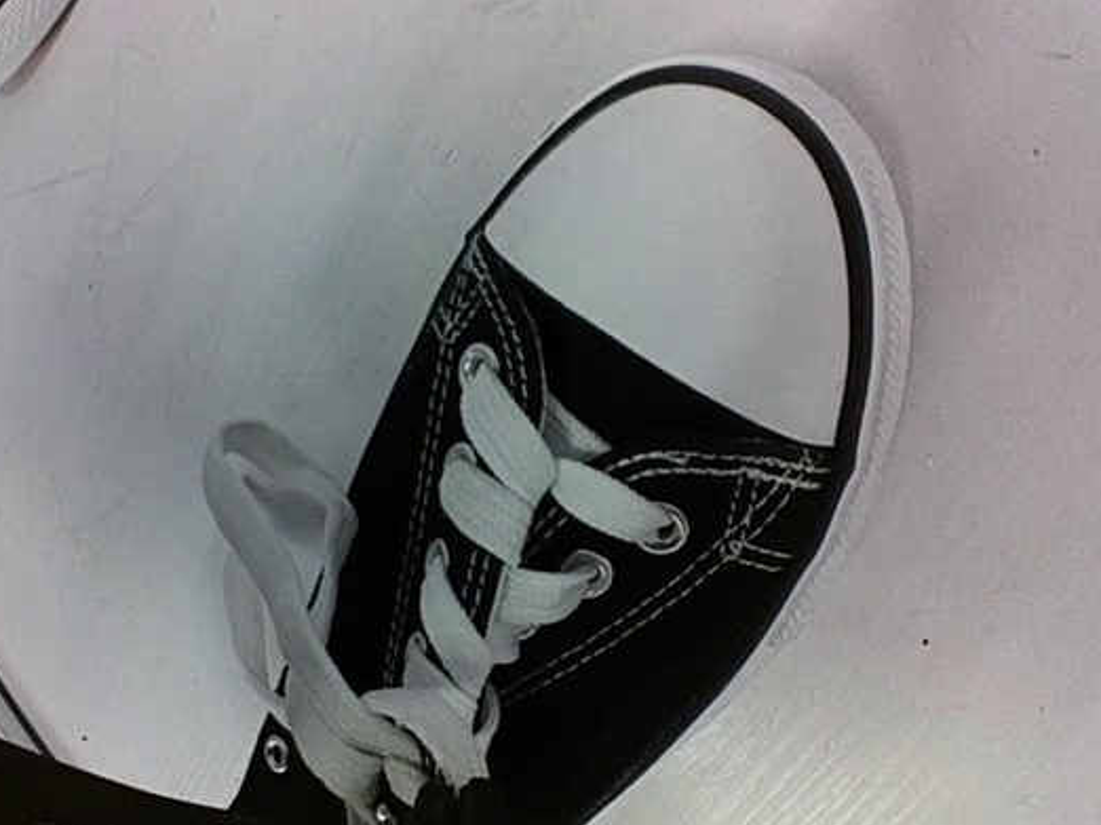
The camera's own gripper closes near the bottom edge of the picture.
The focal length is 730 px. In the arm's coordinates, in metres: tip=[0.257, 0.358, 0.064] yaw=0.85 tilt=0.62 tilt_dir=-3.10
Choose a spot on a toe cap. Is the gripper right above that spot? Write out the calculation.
Toe cap: at (709, 247)
Spot straight below the gripper: (566, 705)
Gap right in the image ~ 0.027 m
Gap up in the image ~ 0.080 m
Image right, in the arm's axes = (cos(yaw), sin(yaw)) = (cos(0.85), sin(0.85)) = (0.660, 0.751)
Image up, in the arm's axes = (-sin(yaw), cos(yaw)) = (-0.751, 0.660)
Move = gap right * image right + gap up * image up = 0.027 * (0.660, 0.751) + 0.080 * (-0.751, 0.660) = (-0.042, 0.073) m
Goal = tip + move = (0.257, 0.358) + (-0.042, 0.073) = (0.215, 0.431) m
Distance to move = sqrt((-0.042)**2 + 0.073**2) = 0.084 m
Lined up (within 0.02 m)? 0.084 >= 0.02, so no
